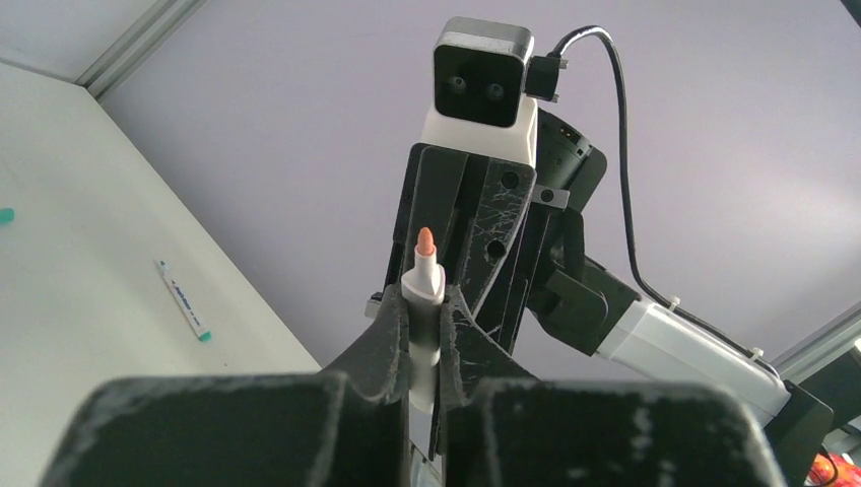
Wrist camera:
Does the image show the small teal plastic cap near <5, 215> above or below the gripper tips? Above.
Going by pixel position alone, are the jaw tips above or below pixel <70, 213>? Below.
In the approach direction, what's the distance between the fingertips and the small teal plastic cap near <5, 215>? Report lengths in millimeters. 183 mm.
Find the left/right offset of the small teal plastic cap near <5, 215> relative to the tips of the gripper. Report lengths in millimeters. Left: 374 mm.
